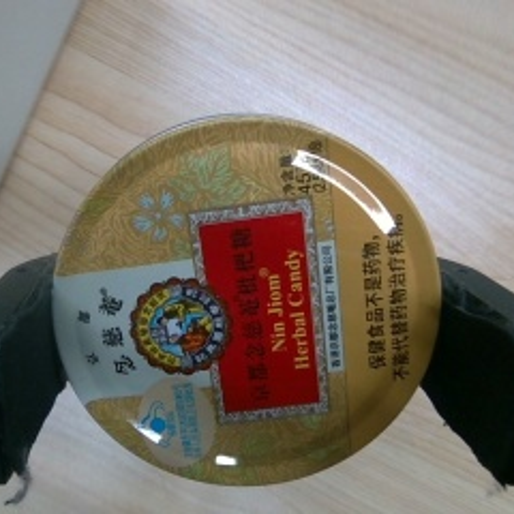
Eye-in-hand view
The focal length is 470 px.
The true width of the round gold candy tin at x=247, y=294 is 6.6 cm.
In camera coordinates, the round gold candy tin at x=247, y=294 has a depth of 7.8 cm.
